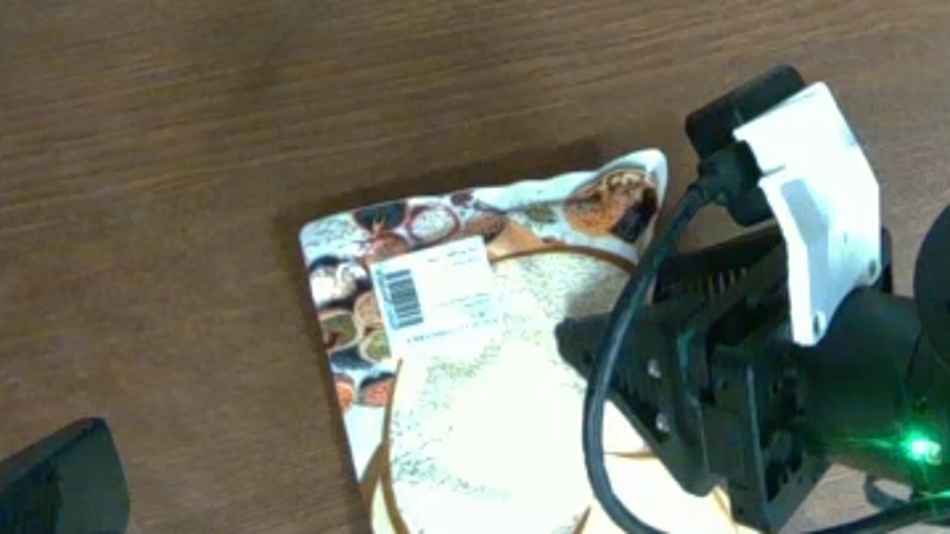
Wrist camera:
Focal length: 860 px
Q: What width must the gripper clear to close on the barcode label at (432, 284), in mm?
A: 47 millimetres
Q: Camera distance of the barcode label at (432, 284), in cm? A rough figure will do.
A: 36 centimetres
